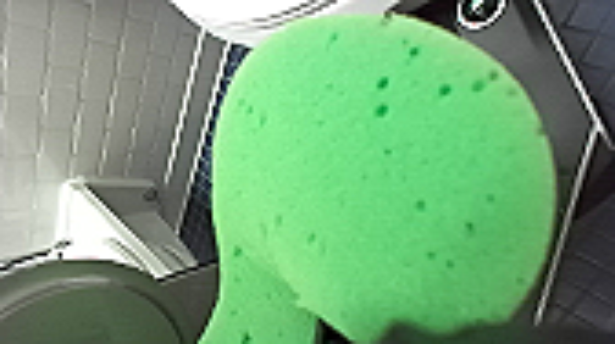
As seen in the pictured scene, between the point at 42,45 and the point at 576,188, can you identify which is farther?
the point at 42,45

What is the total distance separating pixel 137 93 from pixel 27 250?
2.083ft

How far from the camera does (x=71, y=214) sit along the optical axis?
3.333ft

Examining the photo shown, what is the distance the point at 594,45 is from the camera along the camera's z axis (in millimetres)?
562

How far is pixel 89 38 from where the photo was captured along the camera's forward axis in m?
0.934

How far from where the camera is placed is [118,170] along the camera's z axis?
1.158 m

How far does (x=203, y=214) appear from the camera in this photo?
4.077 feet

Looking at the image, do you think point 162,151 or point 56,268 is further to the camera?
point 162,151

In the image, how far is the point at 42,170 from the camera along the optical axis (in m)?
0.993

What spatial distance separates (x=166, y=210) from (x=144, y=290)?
1.297 m

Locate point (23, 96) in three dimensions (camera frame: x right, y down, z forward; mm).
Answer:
(-771, -219, 889)

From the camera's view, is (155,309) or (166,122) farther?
(166,122)

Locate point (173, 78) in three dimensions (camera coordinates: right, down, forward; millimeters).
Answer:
(-454, -350, 1159)

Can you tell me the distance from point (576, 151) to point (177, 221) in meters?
1.302

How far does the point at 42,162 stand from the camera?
38.85 inches

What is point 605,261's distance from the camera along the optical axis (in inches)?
22.84

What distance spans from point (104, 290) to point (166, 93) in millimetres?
1139

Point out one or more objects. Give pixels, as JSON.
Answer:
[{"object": "green sponge", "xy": [386, 173]}]
